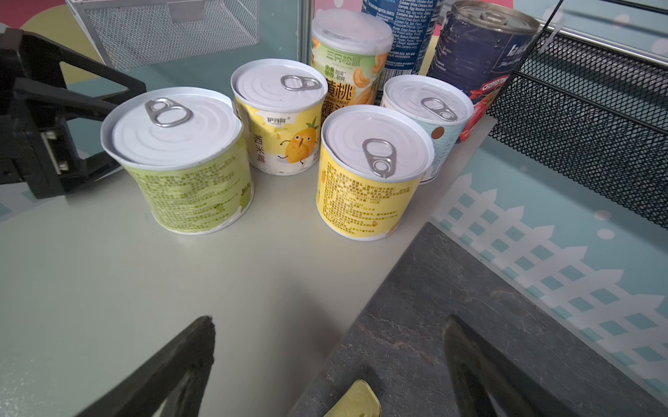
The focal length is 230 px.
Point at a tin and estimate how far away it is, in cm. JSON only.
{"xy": [170, 133], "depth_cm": 13.7}
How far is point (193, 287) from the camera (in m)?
0.145
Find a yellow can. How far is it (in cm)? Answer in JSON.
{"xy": [279, 89], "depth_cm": 18.2}
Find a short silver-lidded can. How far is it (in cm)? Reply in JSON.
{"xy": [432, 101], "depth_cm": 19.8}
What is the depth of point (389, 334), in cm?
46.6
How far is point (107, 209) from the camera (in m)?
0.169
